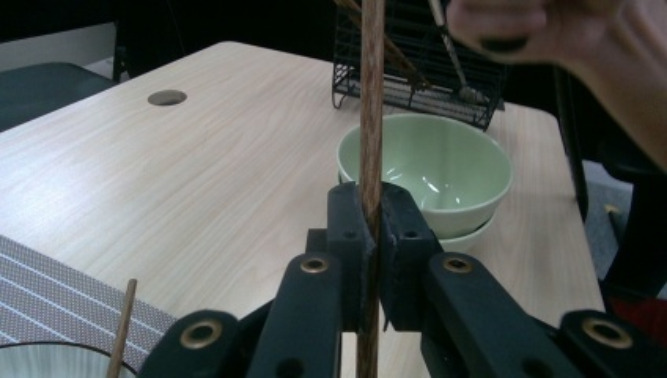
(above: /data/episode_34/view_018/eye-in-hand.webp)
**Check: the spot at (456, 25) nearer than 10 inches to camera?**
yes

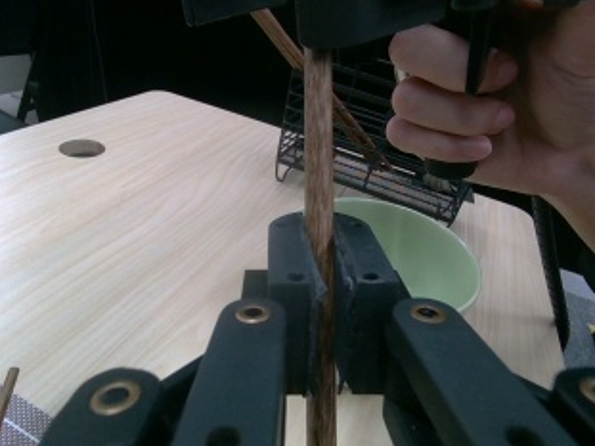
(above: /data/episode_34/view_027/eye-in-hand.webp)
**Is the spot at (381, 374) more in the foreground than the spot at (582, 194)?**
yes

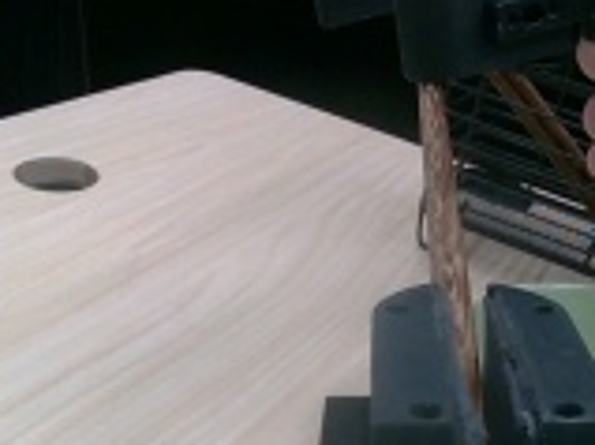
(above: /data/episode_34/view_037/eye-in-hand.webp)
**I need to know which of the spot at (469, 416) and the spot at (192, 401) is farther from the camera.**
The spot at (192, 401).

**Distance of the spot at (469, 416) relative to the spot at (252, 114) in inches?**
Around 23.6 inches, point to point.

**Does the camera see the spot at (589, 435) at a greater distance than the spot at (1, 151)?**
no

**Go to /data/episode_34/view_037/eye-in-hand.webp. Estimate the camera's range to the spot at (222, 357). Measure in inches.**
About 14.9 inches from the camera.

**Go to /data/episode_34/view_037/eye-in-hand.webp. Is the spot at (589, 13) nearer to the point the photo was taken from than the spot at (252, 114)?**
yes

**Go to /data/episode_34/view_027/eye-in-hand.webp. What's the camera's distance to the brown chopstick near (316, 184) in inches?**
3.8 inches or so.

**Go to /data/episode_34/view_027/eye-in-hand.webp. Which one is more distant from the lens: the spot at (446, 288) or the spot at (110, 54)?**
I think the spot at (110, 54).

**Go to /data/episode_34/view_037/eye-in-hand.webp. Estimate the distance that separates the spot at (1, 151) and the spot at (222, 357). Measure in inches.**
Around 9.6 inches, point to point.

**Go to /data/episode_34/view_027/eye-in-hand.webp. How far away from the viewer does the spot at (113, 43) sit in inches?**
Depth: 55.4 inches.

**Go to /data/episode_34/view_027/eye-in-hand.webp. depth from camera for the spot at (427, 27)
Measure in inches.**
I'd say 6.5 inches.

